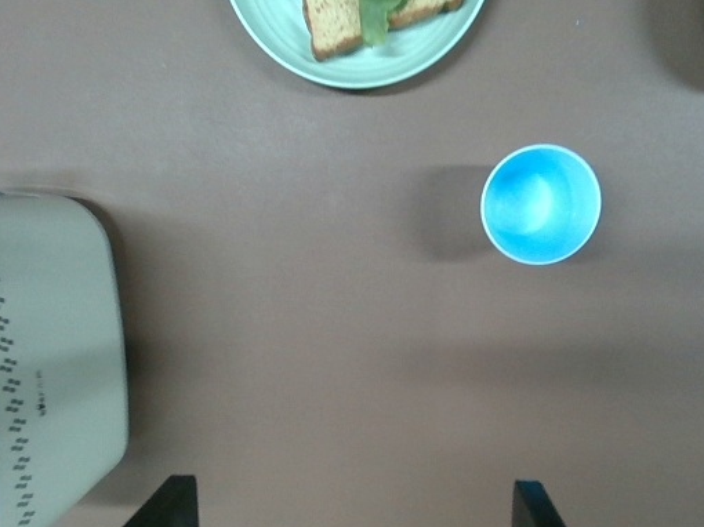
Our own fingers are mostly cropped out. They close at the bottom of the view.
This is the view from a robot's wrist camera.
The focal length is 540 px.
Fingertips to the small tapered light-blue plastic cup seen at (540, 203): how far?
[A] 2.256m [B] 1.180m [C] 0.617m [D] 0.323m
[D] 0.323m
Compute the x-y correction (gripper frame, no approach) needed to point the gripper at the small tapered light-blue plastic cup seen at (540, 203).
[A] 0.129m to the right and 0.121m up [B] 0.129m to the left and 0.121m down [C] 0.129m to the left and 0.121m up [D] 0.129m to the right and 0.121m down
[A] 0.129m to the right and 0.121m up
